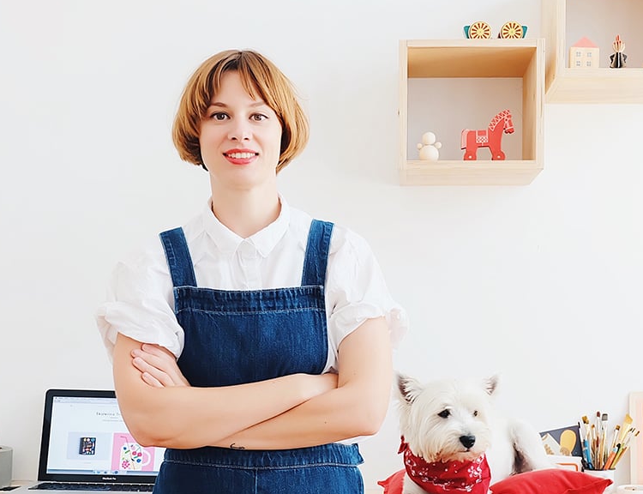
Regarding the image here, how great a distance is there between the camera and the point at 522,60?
2489 millimetres

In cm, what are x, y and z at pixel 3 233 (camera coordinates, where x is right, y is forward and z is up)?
(-92, 268, 4)

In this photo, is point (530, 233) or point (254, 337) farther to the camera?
point (530, 233)

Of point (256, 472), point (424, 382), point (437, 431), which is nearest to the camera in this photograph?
point (256, 472)

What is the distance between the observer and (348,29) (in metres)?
2.66

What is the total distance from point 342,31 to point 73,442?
1.38 meters

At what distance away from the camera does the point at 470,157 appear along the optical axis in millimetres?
2473

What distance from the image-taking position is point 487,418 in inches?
81.1

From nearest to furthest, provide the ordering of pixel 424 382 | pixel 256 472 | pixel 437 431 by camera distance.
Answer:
pixel 256 472, pixel 437 431, pixel 424 382

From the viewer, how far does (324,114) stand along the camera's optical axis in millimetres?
2647

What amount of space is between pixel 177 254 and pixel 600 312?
1.49m

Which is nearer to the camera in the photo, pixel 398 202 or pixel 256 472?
pixel 256 472

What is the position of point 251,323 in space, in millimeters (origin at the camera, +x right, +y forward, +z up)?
(-113, 1485, -124)

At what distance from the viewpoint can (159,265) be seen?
1.53 m

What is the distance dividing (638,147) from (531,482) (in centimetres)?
107

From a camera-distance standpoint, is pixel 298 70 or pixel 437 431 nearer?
pixel 437 431

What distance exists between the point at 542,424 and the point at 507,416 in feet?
0.41

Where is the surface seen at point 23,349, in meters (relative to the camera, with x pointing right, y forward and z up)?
(-0.86, 2.66, -0.30)

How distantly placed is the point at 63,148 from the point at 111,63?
0.93ft

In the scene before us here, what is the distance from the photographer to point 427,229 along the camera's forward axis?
2.62 meters

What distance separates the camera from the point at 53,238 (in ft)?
8.77

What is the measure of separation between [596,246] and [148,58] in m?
1.40

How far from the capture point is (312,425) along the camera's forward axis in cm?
147
